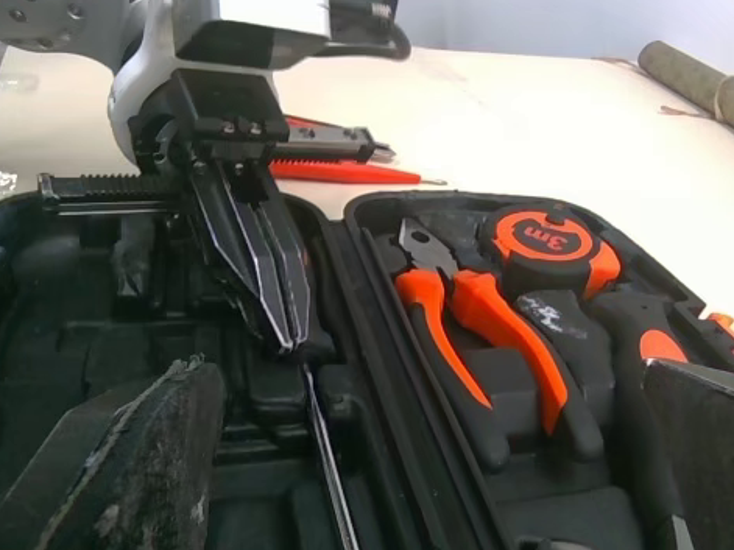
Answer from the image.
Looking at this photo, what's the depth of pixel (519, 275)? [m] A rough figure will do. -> About 0.27 m
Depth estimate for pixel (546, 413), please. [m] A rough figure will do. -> About 0.21 m
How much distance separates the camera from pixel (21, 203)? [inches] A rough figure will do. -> About 10 in
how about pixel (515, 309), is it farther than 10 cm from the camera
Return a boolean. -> True
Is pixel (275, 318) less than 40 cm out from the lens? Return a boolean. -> True
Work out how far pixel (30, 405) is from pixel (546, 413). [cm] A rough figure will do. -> About 17 cm
